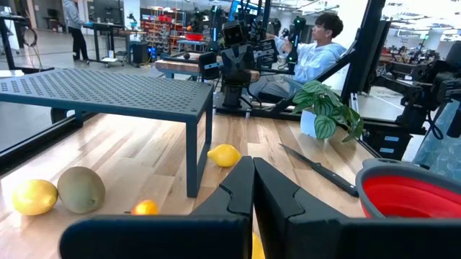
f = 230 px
<question>Suppose a hand presses on the camera-view right side of the dull brownish-green roundish fruit seen at (81, 184) and shoves it sideways; will the dull brownish-green roundish fruit seen at (81, 184) go away from the gripper or toward the gripper?</question>
<answer>away from the gripper</answer>
<question>Should the gripper head left in the camera's view if it wants to get sideways closer to the dull brownish-green roundish fruit seen at (81, 184)?</question>
<answer>yes</answer>
<question>After a vertical flip (top swapped with bottom), which half of the image would the yellow fruit seen at (36, 193) be in, left or right?</question>
<answer>left</answer>
<question>After a quarter turn to the left, which edge would the yellow fruit seen at (36, 193) be closer to, the bottom or top?</question>
<answer>bottom</answer>
